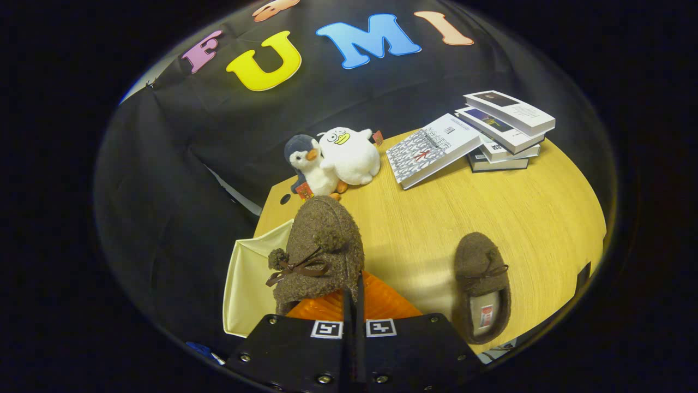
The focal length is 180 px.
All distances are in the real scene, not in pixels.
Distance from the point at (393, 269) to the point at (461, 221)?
7.1 inches

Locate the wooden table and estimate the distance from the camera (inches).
(491, 218), 11.5 inches

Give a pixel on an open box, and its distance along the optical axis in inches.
(248, 289), 11.6 inches

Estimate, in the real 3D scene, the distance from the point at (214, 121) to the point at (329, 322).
39.4 inches

